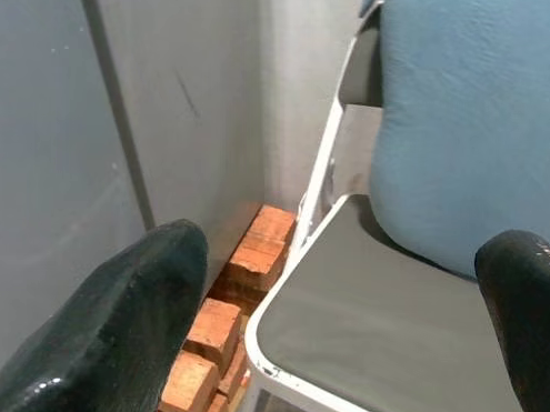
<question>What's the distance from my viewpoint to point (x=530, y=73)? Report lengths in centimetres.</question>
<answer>~48.3 cm.</answer>
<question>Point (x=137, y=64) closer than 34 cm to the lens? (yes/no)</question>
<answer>No.</answer>
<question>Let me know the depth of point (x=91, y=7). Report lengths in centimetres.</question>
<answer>~41.6 cm.</answer>
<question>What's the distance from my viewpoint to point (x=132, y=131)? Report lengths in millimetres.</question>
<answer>~510 mm.</answer>
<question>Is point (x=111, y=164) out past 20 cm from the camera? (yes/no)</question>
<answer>Yes.</answer>
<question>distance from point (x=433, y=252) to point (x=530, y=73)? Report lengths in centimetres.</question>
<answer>~26.1 cm.</answer>
